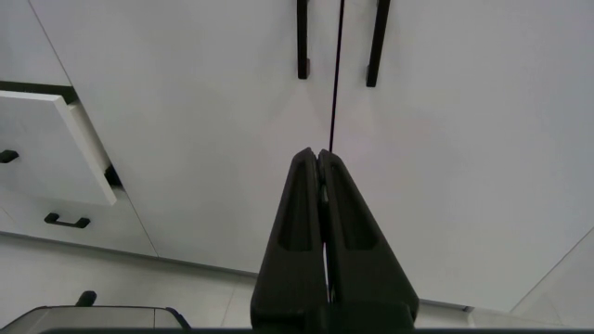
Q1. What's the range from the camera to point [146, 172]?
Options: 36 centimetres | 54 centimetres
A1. 54 centimetres

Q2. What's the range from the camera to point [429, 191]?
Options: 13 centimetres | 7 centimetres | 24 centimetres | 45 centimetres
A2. 45 centimetres

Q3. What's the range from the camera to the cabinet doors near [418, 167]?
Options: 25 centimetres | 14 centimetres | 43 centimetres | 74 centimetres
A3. 43 centimetres

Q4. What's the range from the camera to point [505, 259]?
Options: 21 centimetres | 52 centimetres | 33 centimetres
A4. 52 centimetres

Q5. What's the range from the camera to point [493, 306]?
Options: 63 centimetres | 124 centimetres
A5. 63 centimetres

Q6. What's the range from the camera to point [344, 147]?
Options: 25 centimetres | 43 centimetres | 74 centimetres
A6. 43 centimetres

